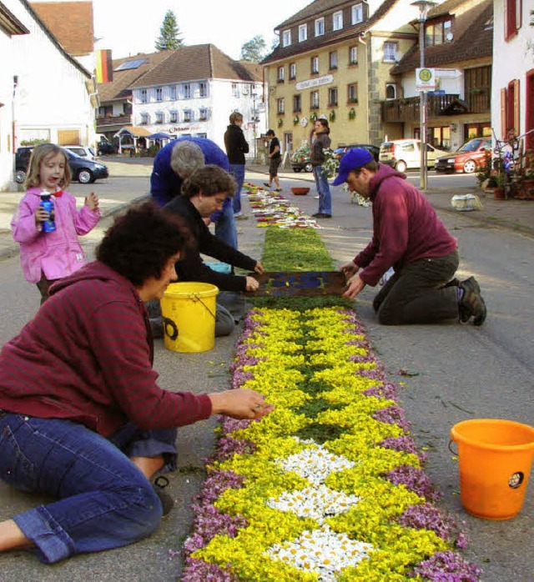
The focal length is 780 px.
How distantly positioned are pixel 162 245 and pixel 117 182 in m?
31.8

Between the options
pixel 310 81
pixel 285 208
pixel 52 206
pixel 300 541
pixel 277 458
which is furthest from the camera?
pixel 310 81

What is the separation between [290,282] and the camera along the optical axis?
725 centimetres

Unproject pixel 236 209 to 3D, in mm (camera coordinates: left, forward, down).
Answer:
(625, 16031, -1670)

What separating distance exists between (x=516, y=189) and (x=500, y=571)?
56.2ft

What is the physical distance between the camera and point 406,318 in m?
6.86

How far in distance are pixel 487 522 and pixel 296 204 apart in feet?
55.1

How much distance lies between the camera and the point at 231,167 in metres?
15.6

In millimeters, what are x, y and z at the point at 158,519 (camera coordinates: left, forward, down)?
(445, 3217, 940)

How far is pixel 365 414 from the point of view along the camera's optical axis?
4.43 metres

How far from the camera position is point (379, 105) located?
51.0 meters

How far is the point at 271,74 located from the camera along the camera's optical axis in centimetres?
6306

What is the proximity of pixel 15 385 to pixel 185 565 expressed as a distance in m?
1.00

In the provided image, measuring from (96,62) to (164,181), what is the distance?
61.0m

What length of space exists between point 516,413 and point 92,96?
63.0m

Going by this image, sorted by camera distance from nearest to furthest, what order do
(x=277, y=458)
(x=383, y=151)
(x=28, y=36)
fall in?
(x=277, y=458), (x=383, y=151), (x=28, y=36)

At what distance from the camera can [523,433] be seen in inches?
134

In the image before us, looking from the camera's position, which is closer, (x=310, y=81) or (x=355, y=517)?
(x=355, y=517)

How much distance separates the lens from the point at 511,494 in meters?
3.29

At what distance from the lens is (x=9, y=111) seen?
92.7 ft

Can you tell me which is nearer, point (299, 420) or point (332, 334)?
point (299, 420)

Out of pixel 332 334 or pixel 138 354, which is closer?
pixel 138 354

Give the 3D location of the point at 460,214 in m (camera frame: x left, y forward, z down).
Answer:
(-4.14, 16.67, -1.63)
